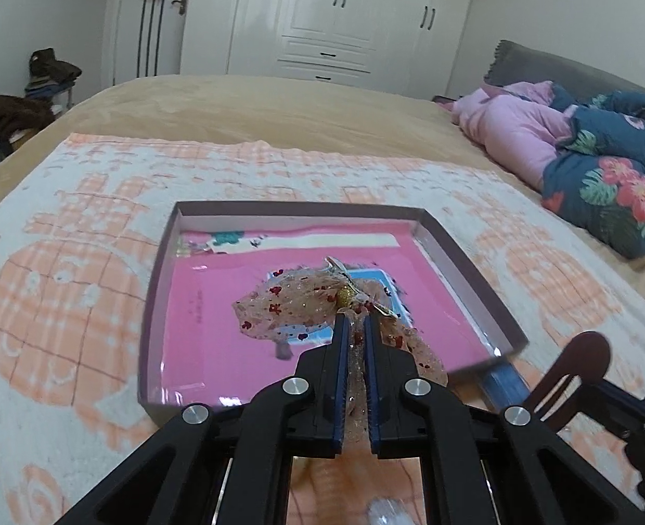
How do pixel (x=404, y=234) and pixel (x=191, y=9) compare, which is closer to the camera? pixel (x=404, y=234)
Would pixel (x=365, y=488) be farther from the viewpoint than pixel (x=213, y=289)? no
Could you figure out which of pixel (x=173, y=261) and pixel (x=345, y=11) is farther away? pixel (x=345, y=11)
